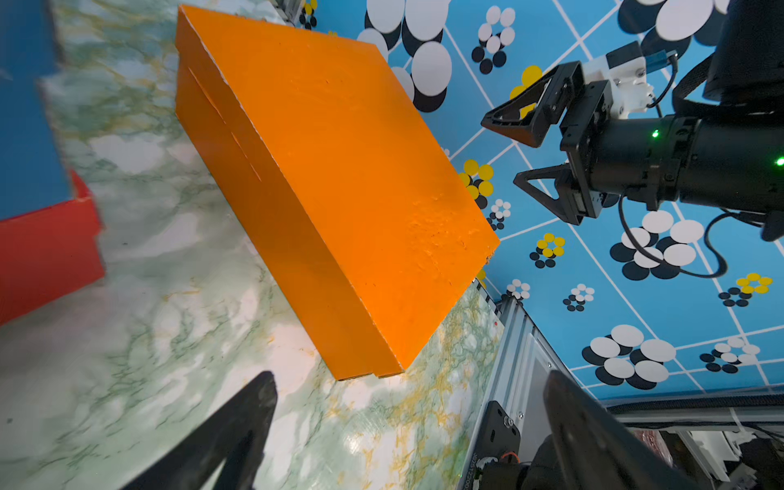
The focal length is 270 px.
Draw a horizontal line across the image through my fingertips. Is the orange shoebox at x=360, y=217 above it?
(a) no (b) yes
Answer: b
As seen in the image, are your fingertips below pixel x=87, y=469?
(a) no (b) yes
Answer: a
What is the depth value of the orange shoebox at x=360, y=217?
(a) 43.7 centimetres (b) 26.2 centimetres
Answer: b
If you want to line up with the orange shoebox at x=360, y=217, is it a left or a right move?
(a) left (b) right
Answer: a
